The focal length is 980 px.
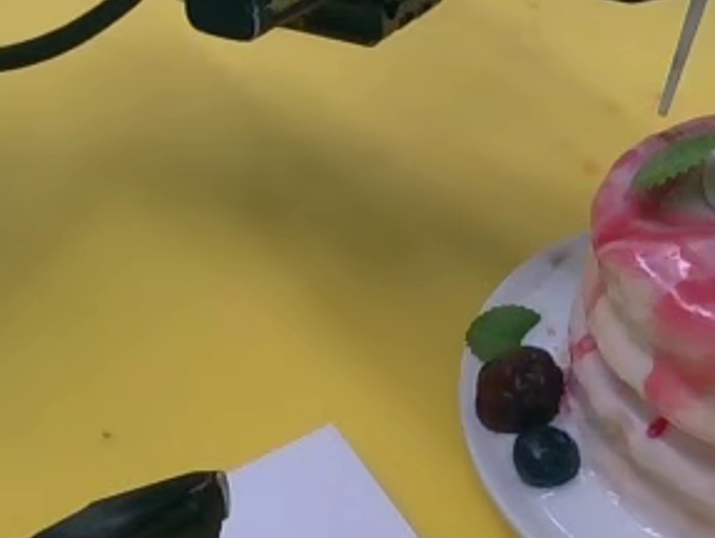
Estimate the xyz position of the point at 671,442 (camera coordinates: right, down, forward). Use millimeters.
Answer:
(60, 33, 177)

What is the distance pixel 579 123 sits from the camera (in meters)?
0.31

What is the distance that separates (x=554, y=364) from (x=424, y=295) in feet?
0.18

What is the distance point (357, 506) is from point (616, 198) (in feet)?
0.27

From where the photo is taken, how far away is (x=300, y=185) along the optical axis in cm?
28.6

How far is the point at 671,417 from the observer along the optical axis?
6.79 inches

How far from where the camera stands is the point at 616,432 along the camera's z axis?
0.19 m

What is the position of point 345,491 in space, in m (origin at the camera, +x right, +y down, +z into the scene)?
(-0.003, 0.047, 0.200)

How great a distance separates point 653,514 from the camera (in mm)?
186

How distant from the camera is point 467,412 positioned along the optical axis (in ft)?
0.70

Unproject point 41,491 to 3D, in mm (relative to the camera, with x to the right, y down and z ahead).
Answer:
(-68, 49, 214)

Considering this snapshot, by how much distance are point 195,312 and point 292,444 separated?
0.186 ft

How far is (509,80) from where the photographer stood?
1.056ft

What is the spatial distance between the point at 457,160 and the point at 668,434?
13.5 centimetres

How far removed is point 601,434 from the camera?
0.19 meters

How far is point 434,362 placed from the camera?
238 mm
